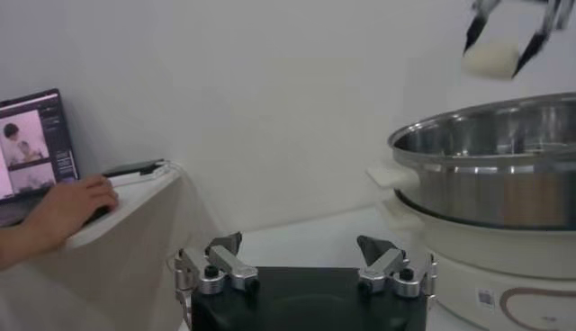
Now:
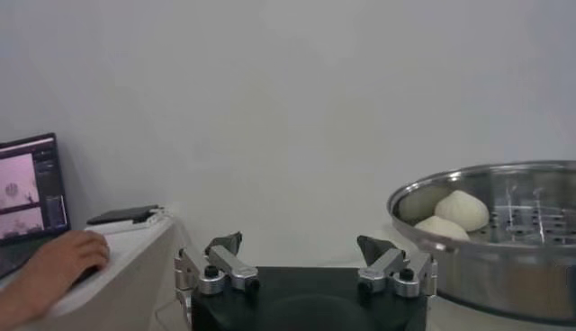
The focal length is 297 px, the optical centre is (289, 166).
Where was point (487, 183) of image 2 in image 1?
[490, 123]
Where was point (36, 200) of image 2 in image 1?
[46, 155]
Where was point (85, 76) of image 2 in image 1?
[84, 29]
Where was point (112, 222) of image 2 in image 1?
[120, 175]
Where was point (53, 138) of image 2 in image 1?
[57, 94]
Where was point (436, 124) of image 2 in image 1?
[441, 70]
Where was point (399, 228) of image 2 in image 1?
[399, 159]
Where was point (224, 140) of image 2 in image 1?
[227, 92]
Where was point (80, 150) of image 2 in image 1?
[84, 106]
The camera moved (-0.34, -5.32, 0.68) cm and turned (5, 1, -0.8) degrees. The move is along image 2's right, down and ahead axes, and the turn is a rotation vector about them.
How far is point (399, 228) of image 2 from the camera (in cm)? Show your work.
In image 1: (399, 159)
Lens distortion: small
Without the rotation = (399, 159) rotated by (-5, -1, 0.8) degrees = (393, 186)
Disparity in y = 186 - 228 = -42 px
Pixels from centre = 186 - 166 = 20 px
Depth = (focal length * move down - pixels from centre * move ahead) / disparity = (297 * (-5.32) - 20 * 0.68) / (-42) = (-1580.04 - 13.6) / (-42) = -1593.64 / (-42) = 37.9 cm
